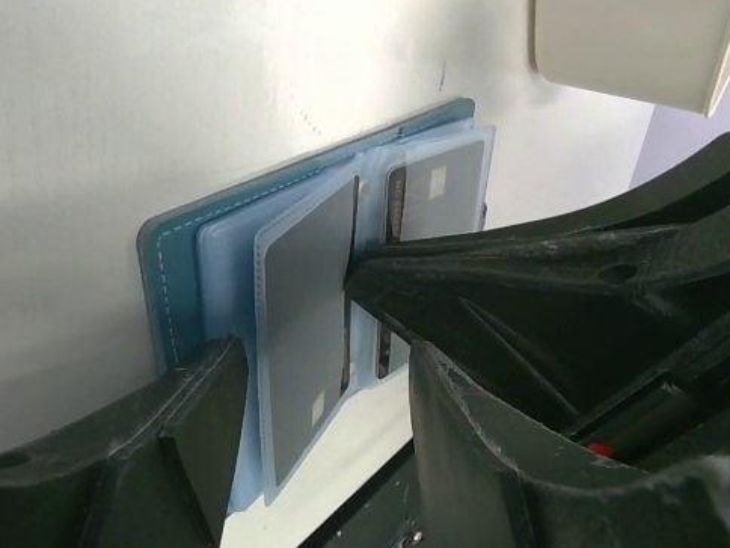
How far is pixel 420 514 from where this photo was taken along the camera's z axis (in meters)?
0.381

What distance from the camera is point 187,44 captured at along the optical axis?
119 millimetres

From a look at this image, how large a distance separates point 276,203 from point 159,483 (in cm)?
8.5

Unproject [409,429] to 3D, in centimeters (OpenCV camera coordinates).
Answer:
(2.4, 8.3, 31.6)

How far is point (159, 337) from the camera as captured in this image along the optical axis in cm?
13.7

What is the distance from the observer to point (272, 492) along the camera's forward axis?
7.29 inches

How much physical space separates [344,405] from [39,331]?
0.474 ft

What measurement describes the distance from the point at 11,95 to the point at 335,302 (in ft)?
0.375

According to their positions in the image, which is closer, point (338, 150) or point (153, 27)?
point (153, 27)

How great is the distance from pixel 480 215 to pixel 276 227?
129mm

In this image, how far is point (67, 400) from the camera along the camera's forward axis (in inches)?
4.80

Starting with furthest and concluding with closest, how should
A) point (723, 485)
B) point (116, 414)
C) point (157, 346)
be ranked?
point (157, 346), point (116, 414), point (723, 485)

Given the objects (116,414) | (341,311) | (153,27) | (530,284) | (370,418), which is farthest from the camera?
(370,418)

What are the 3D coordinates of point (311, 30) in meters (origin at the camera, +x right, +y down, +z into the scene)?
(-0.014, -0.062, 0.150)

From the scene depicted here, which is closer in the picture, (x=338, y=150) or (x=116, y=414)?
(x=116, y=414)

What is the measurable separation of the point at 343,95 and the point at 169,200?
0.065 m

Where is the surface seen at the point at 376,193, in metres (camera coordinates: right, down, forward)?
(0.004, -0.026, 0.192)

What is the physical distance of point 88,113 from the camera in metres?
0.106

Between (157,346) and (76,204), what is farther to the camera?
(157,346)

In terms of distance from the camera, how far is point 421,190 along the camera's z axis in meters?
0.207

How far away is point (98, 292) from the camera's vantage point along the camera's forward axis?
12.0 centimetres

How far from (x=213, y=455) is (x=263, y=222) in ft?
0.192

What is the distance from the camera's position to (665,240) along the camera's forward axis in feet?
0.524
